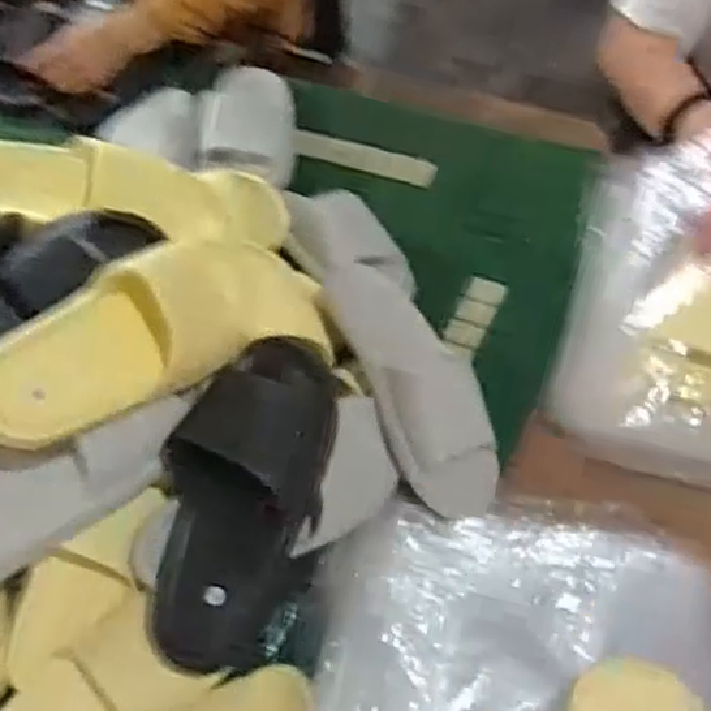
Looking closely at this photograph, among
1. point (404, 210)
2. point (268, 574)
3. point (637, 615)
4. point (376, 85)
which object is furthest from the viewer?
point (376, 85)

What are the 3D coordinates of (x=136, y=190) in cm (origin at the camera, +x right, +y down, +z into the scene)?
(-19.0, -13.9, 82.4)

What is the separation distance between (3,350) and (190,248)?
159 millimetres

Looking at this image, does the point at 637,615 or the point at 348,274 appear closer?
the point at 637,615

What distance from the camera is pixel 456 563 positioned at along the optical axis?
78.0cm

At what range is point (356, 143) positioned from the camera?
43.68 inches

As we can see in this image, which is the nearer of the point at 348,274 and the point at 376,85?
the point at 348,274

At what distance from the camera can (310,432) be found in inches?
27.87

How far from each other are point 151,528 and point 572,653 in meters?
0.366

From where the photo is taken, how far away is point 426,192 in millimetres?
1098

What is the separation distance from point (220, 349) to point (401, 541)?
224 mm

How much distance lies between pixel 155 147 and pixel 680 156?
559 mm

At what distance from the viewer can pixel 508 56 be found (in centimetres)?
212.9

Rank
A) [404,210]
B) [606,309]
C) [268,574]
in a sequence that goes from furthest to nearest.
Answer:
[404,210] → [606,309] → [268,574]

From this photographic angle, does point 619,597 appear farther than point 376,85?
No

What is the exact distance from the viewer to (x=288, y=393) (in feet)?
2.313

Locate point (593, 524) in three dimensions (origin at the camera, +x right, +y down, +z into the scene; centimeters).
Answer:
(21.2, 15.1, 80.0)

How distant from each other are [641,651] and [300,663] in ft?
0.948

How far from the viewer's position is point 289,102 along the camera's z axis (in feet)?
3.674

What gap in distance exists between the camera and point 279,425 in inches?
27.47

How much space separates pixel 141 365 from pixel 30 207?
0.188 m

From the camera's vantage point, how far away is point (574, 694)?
0.712 metres

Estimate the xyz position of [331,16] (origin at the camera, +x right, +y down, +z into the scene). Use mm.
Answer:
(-35, -495, 1438)
